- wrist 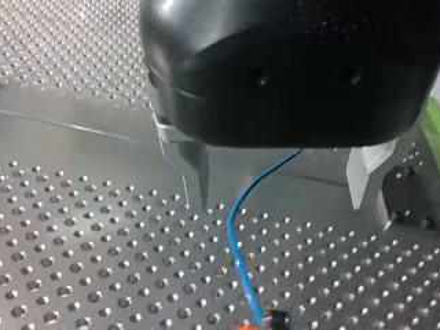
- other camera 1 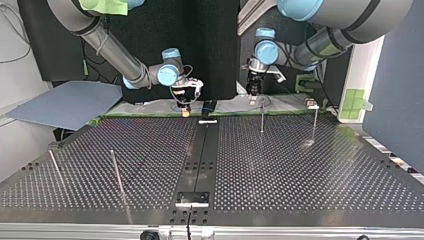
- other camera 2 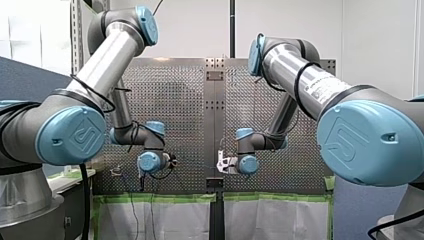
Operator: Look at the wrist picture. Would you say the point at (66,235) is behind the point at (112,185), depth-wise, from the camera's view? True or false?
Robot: false
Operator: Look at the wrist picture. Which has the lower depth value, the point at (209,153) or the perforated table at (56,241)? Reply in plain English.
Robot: That's the perforated table at (56,241).
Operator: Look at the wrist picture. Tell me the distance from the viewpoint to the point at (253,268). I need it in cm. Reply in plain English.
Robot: 31.9 centimetres.
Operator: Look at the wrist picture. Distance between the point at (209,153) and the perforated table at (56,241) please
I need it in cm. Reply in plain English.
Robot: Roughly 17.0 centimetres.
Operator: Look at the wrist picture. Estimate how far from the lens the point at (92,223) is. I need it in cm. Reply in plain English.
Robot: Its depth is about 33.3 centimetres.
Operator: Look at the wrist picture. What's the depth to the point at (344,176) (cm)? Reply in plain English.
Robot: Around 43.4 centimetres.
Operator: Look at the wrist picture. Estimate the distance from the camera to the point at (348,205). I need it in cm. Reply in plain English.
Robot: 39.7 centimetres, roughly.
